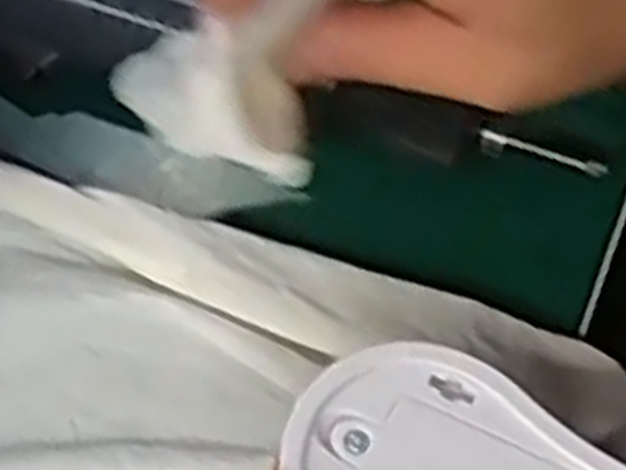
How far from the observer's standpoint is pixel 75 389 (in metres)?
0.36

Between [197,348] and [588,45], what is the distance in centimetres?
14.7

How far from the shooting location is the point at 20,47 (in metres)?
0.39

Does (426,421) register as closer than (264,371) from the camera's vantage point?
Yes

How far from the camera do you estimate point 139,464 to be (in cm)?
34.9

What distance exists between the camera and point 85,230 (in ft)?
1.23

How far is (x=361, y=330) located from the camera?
35.3cm

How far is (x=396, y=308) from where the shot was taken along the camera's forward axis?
1.164 ft

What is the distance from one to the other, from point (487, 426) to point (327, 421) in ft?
0.13

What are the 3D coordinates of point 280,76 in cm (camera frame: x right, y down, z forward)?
(-0.8, -4.0, 31.1)

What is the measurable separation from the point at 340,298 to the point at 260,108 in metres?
0.08

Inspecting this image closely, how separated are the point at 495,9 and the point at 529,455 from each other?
10.7cm

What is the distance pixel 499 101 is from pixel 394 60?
2.7 cm

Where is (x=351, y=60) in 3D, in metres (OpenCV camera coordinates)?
(0.010, -0.043, 0.305)

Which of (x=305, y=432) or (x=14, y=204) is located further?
(x=14, y=204)

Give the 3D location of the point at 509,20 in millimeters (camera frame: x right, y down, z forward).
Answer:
(43, -47, 273)

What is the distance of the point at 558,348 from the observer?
0.35 meters

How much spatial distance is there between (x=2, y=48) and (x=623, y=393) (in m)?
0.22

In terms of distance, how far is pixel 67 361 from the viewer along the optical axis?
36.6 cm

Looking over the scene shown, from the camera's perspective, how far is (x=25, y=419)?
1.185 feet

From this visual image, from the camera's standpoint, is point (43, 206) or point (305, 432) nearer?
point (305, 432)
